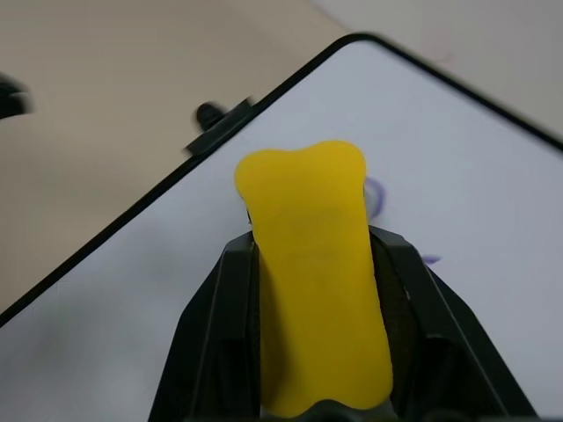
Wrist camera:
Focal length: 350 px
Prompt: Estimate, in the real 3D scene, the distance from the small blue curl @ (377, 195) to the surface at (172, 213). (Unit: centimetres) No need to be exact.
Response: 7 cm

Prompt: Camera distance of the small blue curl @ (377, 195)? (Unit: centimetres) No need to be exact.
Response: 11 cm

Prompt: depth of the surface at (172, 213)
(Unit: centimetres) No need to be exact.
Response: 13 cm

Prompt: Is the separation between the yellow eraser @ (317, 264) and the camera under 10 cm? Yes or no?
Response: yes

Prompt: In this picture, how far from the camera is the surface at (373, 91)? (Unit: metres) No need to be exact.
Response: 0.13 m

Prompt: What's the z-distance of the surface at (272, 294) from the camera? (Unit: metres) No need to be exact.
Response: 0.08 m

